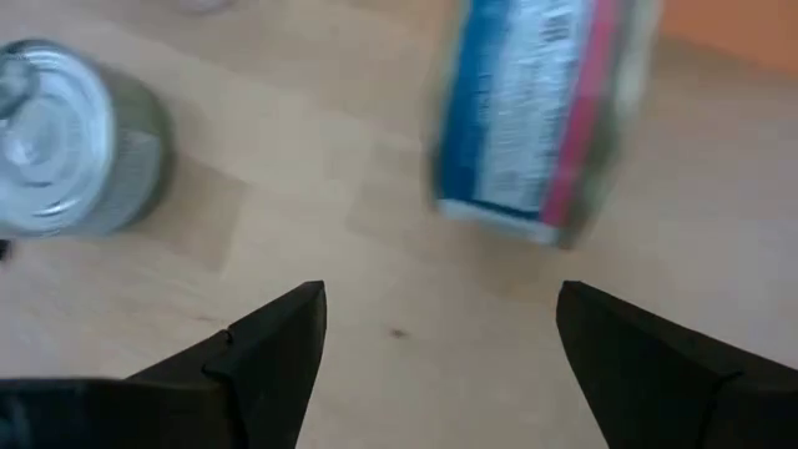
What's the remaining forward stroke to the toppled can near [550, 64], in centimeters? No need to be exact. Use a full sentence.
For the fingertips to be even with the toppled can near [550, 64], the arm must advance 1 centimeter.
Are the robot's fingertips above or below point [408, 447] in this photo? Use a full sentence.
The robot's fingertips appear above point [408, 447] in the photo.
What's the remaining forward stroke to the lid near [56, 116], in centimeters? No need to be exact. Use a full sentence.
For the fingertips to be even with the lid near [56, 116], the arm must advance 8 centimeters.
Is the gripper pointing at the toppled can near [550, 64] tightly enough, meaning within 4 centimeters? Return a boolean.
False
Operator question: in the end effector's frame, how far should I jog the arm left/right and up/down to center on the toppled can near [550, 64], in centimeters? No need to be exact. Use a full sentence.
To center the toppled can near [550, 64] on the tool axis, the gripper moves 3 centimeters right and 6 centimeters up.
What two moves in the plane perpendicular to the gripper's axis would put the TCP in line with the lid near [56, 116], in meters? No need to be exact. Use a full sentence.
To center the lid near [56, 116] on the tool axis, the gripper moves 0.16 meters left and 0.04 meters up.
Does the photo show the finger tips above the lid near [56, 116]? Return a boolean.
False.
